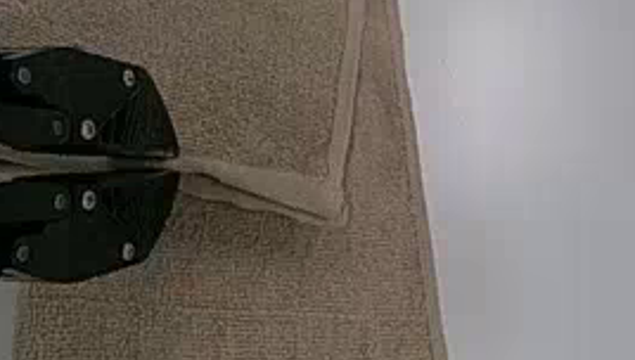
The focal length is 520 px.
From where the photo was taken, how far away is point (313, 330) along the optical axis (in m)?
0.227

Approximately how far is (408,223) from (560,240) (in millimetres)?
95

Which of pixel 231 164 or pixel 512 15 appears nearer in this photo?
pixel 231 164

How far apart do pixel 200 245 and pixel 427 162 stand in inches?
4.74

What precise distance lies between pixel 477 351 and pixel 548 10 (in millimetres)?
243

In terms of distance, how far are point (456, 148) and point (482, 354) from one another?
106 millimetres

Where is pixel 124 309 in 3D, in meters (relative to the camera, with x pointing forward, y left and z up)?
(0.215, 0.078, -0.052)

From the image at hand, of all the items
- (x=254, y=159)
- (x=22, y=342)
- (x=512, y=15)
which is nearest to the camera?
(x=22, y=342)

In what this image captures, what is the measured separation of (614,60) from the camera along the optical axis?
35.0cm

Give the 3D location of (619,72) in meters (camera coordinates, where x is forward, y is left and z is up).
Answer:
(0.347, -0.214, 0.076)

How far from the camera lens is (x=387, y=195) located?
0.252 m

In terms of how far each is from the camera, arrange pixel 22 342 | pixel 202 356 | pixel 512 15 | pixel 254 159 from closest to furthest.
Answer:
pixel 22 342, pixel 202 356, pixel 254 159, pixel 512 15

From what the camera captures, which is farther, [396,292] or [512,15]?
[512,15]

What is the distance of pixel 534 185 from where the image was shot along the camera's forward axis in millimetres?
285

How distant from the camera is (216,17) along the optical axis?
270 millimetres

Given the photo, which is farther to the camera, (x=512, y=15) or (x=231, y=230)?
(x=512, y=15)

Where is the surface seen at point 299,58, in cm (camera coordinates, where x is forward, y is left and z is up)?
(27.3, 0.9, 6.5)

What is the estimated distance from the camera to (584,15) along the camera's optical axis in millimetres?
358

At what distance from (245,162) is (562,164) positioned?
7.38 inches

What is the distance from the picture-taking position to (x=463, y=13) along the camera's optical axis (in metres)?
0.317

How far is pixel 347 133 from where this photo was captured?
26.4 centimetres

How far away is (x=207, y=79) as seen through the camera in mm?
257
